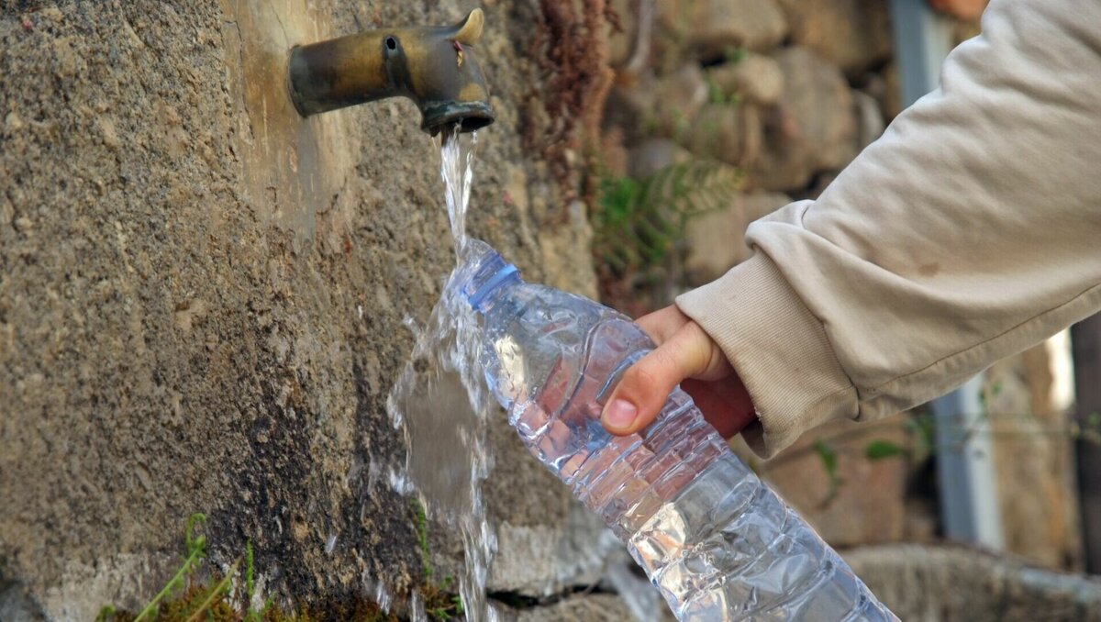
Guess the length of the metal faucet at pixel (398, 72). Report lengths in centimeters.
about 11.0 centimeters

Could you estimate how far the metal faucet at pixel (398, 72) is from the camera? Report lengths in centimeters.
about 103.9 centimeters

